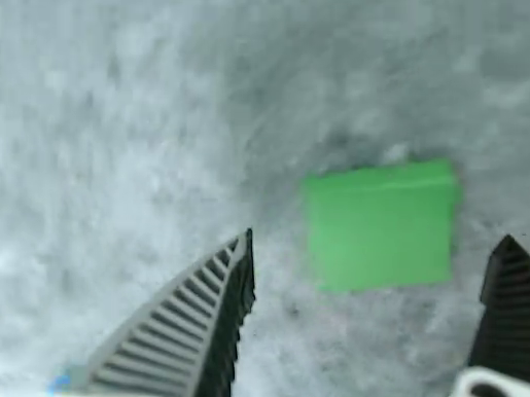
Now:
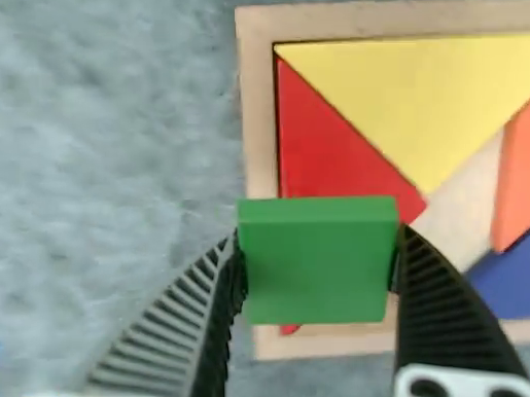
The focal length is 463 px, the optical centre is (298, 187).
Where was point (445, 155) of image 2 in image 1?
out of view
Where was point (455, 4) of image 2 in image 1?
out of view
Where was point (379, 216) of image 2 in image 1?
moved
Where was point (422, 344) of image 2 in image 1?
on the gripper
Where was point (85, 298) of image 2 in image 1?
[301, 346]
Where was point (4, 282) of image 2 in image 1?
hidden
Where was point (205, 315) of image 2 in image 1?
on the gripper
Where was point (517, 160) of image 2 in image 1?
out of view
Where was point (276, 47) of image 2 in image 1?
out of view
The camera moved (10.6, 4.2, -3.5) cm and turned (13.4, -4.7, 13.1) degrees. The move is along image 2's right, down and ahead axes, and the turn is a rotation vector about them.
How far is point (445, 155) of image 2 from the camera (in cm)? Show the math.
Same point in image 1: out of view, so can't triangulate
Depth by eye ≈ 15.2 cm
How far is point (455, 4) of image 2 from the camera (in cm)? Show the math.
Same point in image 1: out of view, so can't triangulate
Depth by eye ≈ 13.7 cm
